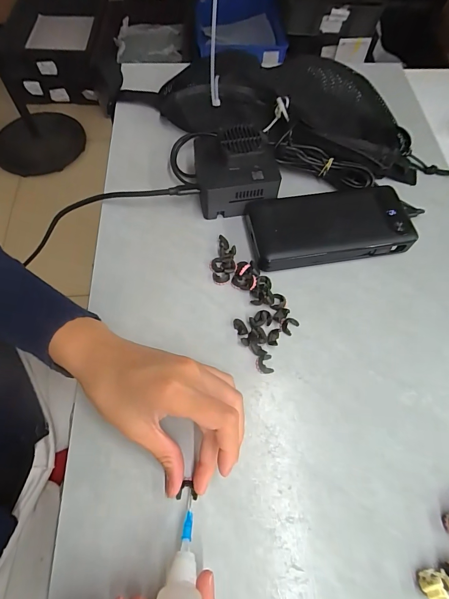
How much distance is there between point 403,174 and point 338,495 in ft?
1.101

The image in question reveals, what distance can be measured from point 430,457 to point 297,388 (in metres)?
0.111

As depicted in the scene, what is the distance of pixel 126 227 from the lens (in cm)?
33.6

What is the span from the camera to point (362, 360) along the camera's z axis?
28.6 centimetres

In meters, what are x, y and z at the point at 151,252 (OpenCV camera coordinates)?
(-0.071, -0.046, 0.325)

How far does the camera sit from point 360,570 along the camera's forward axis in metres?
0.223

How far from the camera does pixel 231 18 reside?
184.6 centimetres

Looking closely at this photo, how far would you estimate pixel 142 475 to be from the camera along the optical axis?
0.801ft

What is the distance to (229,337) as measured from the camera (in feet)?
0.962

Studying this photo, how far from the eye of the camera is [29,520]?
383mm

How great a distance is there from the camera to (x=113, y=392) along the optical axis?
0.220m

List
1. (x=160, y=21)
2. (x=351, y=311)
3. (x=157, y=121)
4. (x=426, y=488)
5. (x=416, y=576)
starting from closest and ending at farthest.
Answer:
(x=416, y=576) → (x=426, y=488) → (x=351, y=311) → (x=157, y=121) → (x=160, y=21)

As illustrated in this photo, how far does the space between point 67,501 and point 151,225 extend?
0.245m

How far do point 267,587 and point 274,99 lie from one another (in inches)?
17.23

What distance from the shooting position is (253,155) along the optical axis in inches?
12.37

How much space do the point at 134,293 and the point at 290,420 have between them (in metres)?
0.176

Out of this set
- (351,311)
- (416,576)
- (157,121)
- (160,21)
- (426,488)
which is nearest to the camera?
(416,576)

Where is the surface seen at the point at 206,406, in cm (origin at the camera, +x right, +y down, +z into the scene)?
(-1.1, 6.6, 20.4)

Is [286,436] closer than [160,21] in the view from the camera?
Yes

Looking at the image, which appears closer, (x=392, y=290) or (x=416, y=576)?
(x=416, y=576)

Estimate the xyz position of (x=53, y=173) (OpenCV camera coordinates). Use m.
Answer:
(-0.732, -0.539, 1.417)

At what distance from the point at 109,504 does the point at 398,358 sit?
255 mm
